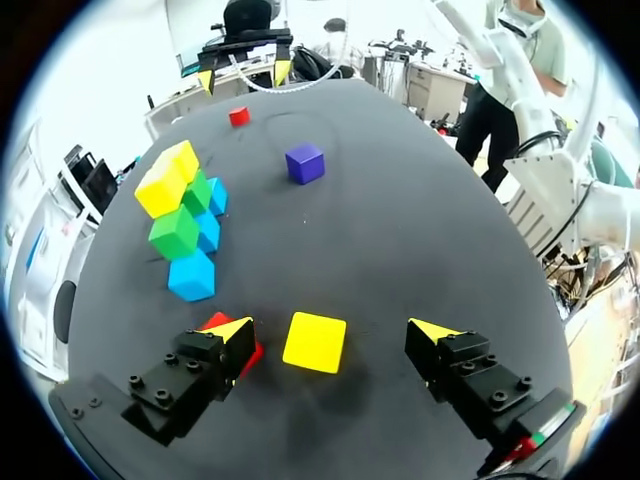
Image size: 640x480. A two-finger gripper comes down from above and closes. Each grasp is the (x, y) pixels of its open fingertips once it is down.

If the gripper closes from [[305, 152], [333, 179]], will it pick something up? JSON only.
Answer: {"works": true}

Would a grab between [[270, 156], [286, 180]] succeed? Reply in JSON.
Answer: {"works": false, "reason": "slips"}

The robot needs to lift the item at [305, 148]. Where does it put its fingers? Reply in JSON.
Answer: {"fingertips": [[285, 180], [325, 159]]}

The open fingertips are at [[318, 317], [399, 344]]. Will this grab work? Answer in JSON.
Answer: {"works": false, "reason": "finger_hits_object"}

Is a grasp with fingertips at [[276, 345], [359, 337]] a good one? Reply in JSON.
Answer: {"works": true}

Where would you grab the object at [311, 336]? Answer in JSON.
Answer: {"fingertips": [[279, 337], [359, 353]]}

